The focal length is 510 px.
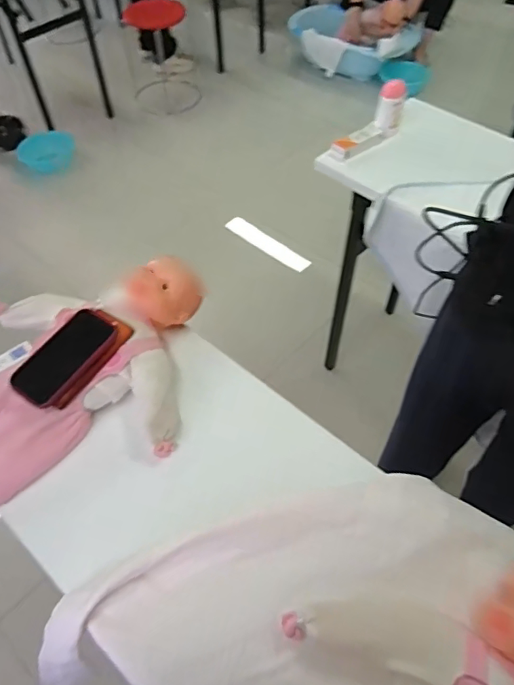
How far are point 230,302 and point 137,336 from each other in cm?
201.1

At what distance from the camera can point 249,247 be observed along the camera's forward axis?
2.69 metres

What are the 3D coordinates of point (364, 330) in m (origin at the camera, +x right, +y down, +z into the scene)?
(0.378, -0.042, 1.805)

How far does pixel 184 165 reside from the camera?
2.39m

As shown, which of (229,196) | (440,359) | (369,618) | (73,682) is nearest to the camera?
(369,618)

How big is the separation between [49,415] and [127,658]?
329mm

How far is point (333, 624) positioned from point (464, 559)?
0.617ft

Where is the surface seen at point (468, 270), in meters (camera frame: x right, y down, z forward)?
(0.353, -0.120, 0.855)

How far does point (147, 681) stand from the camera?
1.993 feet

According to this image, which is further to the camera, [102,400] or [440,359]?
[440,359]

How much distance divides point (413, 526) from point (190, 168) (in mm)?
2102

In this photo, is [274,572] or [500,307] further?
[500,307]

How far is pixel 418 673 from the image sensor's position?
0.55 meters

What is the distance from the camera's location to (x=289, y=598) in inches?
24.75

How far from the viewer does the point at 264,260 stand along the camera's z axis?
2.75 meters

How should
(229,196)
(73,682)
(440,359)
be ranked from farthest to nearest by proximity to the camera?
(229,196) > (440,359) > (73,682)

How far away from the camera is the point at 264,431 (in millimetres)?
734

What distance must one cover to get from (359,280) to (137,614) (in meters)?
1.36

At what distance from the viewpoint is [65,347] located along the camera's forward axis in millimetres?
770

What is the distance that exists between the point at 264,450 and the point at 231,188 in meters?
2.07

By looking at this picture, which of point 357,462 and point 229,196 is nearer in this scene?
point 357,462

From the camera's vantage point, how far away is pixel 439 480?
133.2cm

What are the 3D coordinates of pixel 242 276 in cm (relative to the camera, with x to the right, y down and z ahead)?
(-7.9, -35.8, 277.9)
